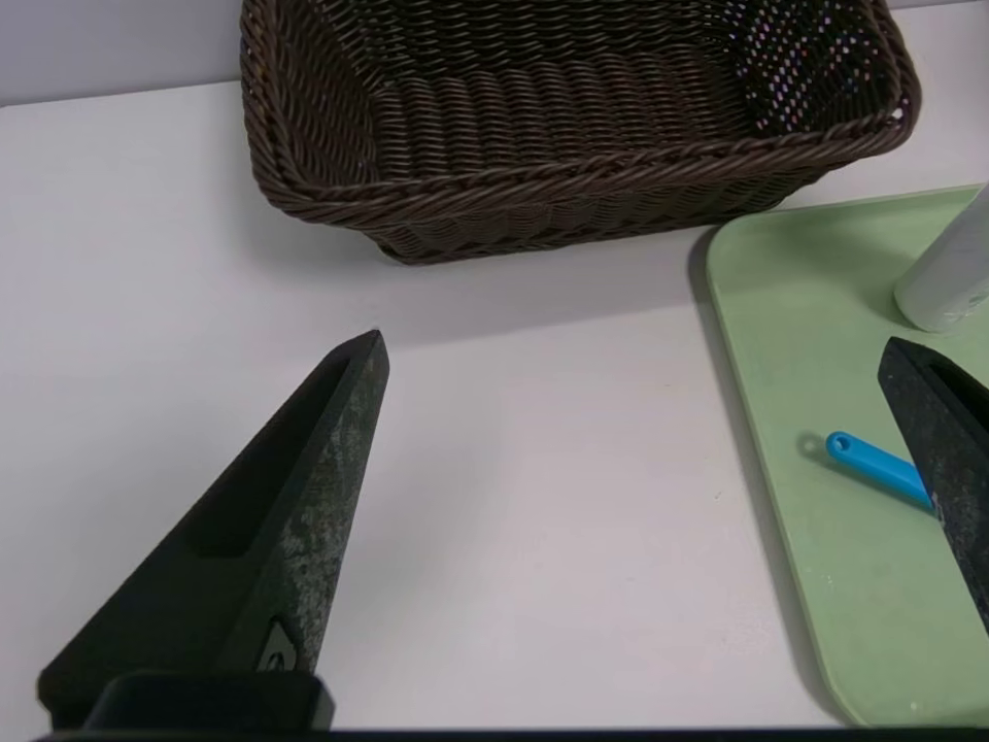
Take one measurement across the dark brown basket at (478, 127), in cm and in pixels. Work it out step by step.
Actual size ≈ 28.9 cm
Edges: (247, 131), (910, 131)
Apparent size = 910 - 247 = 663 px
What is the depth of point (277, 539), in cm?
7.6
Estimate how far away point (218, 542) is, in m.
0.075
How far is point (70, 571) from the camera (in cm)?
30.4
